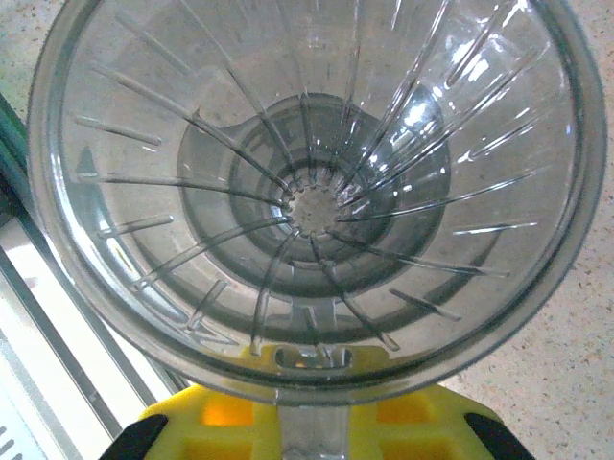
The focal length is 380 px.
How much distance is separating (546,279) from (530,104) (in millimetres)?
38

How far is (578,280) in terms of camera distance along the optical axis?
238 millimetres

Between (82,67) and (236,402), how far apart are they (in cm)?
7.2

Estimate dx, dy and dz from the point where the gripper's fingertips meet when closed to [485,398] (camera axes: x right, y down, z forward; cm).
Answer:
(10.9, 6.7, 13.8)

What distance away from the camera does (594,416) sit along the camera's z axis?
0.22 meters

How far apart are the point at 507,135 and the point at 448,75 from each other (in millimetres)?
22

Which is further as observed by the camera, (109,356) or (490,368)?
(109,356)

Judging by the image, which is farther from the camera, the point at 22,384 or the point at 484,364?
the point at 22,384

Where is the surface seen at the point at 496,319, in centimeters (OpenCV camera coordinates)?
(3.1, 1.4, 6.2)

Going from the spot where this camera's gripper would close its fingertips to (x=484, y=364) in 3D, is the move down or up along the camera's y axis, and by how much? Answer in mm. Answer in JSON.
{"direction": "down", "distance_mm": 48}

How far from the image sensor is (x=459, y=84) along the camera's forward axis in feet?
0.30

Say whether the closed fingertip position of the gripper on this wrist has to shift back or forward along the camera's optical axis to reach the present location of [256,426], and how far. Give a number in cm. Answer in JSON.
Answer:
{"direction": "back", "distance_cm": 3.3}

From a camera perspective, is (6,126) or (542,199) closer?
(542,199)

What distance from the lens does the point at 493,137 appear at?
0.09m

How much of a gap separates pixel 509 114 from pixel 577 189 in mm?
24

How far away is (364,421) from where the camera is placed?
6.1 cm

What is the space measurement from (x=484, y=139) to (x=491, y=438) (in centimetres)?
6.3

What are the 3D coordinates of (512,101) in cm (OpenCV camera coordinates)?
(4.4, -2.9, 8.0)

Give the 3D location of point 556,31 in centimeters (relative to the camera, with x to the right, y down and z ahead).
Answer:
(4.7, -3.9, 7.1)

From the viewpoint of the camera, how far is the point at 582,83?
0.223ft

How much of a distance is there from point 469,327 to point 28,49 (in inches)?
15.28

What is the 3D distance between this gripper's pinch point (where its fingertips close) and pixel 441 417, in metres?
0.04

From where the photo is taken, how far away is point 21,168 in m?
0.28

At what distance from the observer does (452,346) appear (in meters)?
0.06

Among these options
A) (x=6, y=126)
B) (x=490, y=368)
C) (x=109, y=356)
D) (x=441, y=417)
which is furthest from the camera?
(x=6, y=126)

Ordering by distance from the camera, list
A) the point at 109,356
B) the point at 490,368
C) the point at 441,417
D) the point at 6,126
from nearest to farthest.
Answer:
the point at 441,417 < the point at 490,368 < the point at 109,356 < the point at 6,126

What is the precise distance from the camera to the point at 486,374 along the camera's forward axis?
23.3 cm
